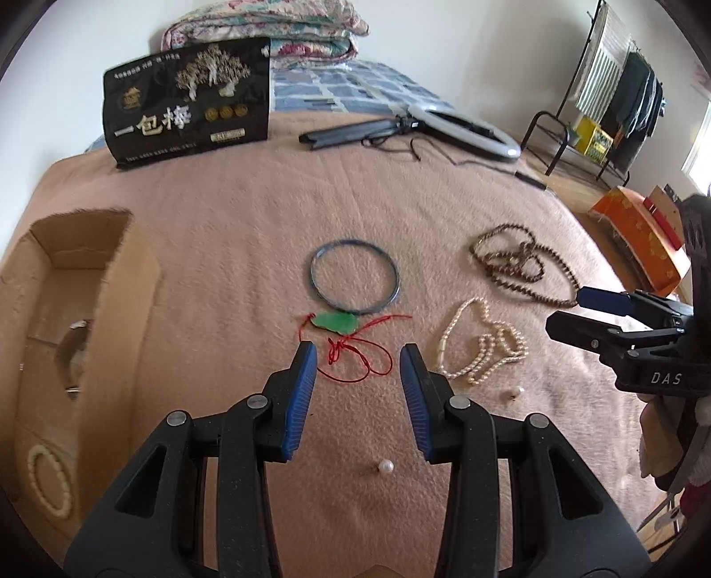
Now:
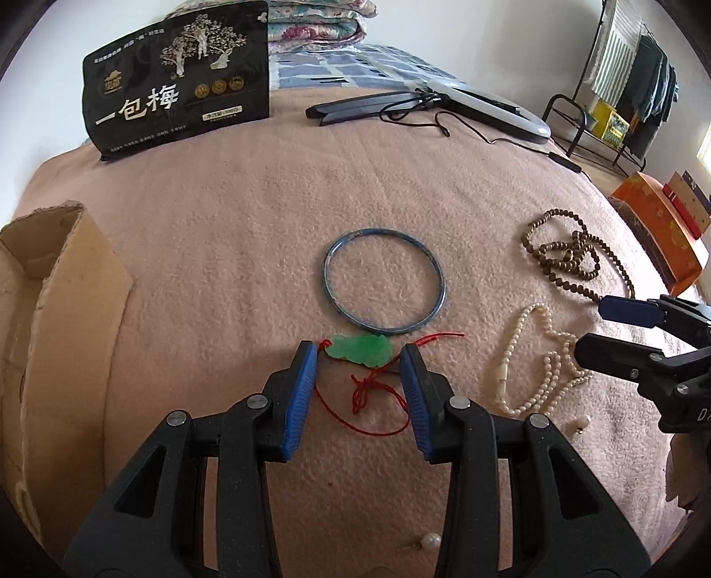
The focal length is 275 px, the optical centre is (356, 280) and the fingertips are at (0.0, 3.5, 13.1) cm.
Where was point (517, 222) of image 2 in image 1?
[468, 235]
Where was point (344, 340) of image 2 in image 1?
[324, 315]
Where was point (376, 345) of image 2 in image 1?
[346, 320]
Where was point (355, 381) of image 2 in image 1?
[330, 342]
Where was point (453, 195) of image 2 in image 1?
[415, 213]
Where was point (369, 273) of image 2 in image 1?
[343, 271]
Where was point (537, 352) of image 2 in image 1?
[474, 334]
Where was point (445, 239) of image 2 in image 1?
[403, 248]
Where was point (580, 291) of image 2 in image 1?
[519, 290]
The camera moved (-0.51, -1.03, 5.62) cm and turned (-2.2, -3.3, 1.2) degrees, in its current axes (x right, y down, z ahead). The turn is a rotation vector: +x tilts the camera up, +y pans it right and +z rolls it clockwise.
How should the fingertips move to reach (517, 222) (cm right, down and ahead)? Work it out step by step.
Same point in image 1: (468, 235)
Lens distortion: too large to triangulate
Depth: about 19.4 cm
Right of the camera: about 13.2 cm
Down from the camera: about -4.7 cm
From the fingertips = (right, down, depth) - fingertips = (13.2, -4.7, 19.4) - (0.0, 3.5, 13.1) = (13.2, -8.2, 6.3) cm
Between the fingers? no
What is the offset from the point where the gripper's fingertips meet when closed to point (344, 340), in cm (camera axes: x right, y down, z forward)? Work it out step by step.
Same point in image 1: (324, 315)
Lens distortion: small
With the camera's turn undone = (324, 315) rotated by (2.2, 3.3, -1.2) degrees = (341, 305)
Parallax in y = 305 - 340 = -35 px
Pixels from centre = 305 - 280 = 25 px
Depth = (focal length * move down - pixels from centre * move ahead) / parallax = (275 * (-1.03) - 25 * 5.62) / (-35) = (-283.25 - 140.5) / (-35) = -423.75 / (-35) = 12.1 cm
Right of the camera = (x - centre x) * depth / focal length = (344 - 356) * 12.1 / 275 = -0.5 cm
Down from the camera = (y - centre y) * depth / focal length = (340 - 280) * 12.1 / 275 = 2.6 cm
From the fingertips = (right, down, depth) - fingertips = (-0.5, 2.6, 12.1) - (0.0, 3.5, 13.1) = (-0.5, -0.9, -1.0) cm
Between the fingers? yes
